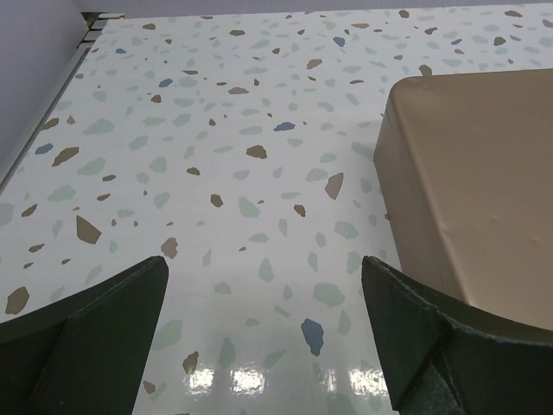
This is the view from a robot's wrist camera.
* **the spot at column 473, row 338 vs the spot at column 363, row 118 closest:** the spot at column 473, row 338
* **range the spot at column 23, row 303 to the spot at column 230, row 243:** 14.1cm
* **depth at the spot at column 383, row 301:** 12.2cm
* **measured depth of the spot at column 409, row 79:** 23.2cm
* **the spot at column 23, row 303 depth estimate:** 22.0cm
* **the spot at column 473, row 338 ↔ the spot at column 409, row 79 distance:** 20.8cm
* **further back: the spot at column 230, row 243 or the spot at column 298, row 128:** the spot at column 298, row 128
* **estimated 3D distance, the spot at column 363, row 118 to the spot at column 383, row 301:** 22.2cm
